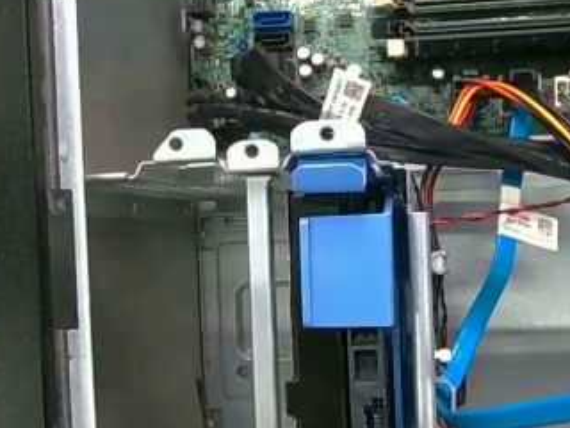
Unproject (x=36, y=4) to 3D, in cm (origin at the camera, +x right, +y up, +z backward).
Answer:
(-5.5, 4.7, -16.5)

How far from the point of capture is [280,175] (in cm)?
16.9

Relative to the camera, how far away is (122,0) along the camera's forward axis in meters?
0.24

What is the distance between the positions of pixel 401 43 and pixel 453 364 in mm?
128

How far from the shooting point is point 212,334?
1.079 ft

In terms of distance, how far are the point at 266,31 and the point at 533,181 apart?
12.9 centimetres

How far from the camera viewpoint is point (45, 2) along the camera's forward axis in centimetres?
16.5

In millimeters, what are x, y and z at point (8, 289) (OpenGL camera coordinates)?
(-61, -17, -161)

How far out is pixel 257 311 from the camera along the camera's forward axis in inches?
6.73

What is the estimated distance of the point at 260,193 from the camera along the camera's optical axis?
0.17 metres

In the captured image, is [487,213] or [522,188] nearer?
[522,188]

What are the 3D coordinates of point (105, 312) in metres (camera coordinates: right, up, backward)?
(-0.054, -0.030, -0.218)

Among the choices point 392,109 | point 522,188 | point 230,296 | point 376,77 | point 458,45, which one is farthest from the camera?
point 230,296

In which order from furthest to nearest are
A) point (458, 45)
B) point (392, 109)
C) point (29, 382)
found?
point (458, 45) > point (392, 109) > point (29, 382)

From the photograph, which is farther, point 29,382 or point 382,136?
point 382,136

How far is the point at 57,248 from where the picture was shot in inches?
6.48

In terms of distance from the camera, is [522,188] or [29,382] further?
[522,188]

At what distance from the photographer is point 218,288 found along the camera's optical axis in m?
0.33

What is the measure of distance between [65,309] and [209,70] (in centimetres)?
17.2

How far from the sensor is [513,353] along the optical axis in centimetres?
30.9

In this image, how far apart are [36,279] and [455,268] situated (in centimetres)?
20.2

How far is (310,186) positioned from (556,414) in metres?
0.10

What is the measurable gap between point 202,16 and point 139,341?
0.478ft
